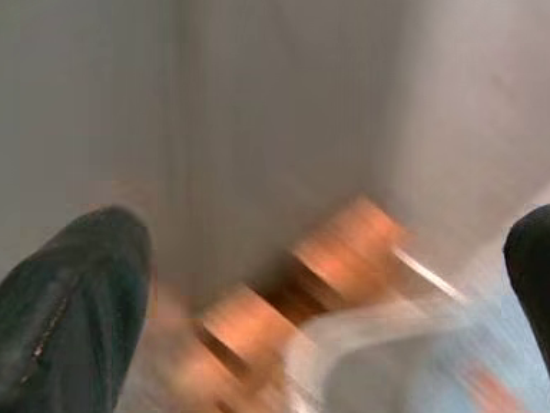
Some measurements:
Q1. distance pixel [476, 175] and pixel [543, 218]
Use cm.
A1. roughly 81.6 cm

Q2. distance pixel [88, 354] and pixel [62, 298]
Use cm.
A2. roughly 0.9 cm

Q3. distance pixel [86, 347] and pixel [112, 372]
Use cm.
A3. roughly 1.2 cm

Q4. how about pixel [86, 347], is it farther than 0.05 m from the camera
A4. yes

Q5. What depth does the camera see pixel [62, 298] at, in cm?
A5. roughly 7.0 cm

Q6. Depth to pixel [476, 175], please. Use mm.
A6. roughly 867 mm

